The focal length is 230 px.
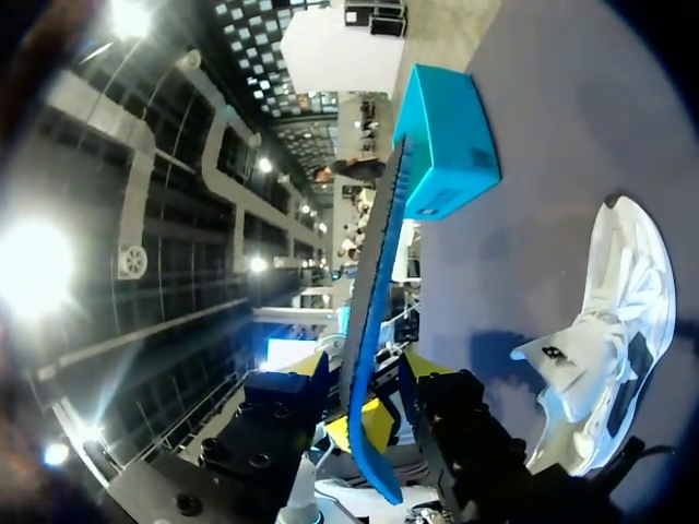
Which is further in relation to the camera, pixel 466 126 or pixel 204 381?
pixel 204 381

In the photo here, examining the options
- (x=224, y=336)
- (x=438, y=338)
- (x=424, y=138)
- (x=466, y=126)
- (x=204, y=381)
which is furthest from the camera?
(x=224, y=336)

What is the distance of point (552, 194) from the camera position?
228 mm

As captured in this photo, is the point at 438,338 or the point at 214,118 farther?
the point at 214,118

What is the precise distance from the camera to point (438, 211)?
0.590 m

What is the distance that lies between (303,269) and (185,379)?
210.54 inches

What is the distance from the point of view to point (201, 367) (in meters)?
4.656

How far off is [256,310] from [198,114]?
20.916ft

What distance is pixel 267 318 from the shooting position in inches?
267.51

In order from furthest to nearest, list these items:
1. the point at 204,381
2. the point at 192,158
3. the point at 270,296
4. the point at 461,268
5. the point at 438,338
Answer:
the point at 270,296
the point at 204,381
the point at 192,158
the point at 438,338
the point at 461,268

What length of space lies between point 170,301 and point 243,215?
11.582 ft

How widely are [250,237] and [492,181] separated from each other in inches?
299.42

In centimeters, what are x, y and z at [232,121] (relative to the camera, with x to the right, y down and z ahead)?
(-410.8, -454.1, 516.6)

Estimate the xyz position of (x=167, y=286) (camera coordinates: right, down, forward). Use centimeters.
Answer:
(-457.8, 42.7, 387.1)

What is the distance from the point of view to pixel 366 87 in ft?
14.790

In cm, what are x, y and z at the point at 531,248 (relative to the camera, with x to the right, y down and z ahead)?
(25.8, -3.1, 28.8)

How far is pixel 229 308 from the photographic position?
5995mm

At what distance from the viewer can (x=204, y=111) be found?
4.104m

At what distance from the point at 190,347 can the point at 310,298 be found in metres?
4.257

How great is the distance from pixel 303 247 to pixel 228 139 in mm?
4598

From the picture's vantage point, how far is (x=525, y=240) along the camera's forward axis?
300mm

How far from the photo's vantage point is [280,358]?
1.818 meters

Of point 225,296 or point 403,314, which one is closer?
point 403,314
